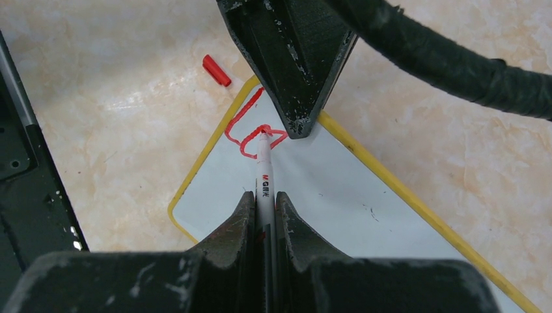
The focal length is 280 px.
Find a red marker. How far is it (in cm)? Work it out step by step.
Location: (211, 66)
Endpoints: (204, 58), (228, 85)
Span in the image = √((228 − 204)² + (85 − 58)²) = 36 px
Real span ≈ 4.2 cm
Distance = focal length × real span / span in the image = 280 × 4.2 / 36 = 32.7 cm
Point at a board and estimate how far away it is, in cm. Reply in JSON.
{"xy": [355, 203], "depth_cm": 18.4}
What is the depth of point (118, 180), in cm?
32.3
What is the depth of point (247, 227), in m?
0.095
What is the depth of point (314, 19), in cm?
12.5
